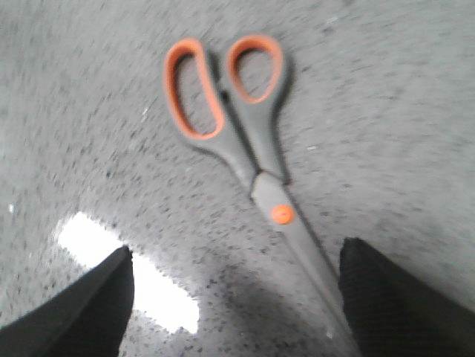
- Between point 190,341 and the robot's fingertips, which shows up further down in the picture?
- point 190,341
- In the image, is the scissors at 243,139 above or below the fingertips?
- above
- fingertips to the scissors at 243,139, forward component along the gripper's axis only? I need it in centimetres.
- 9.0cm
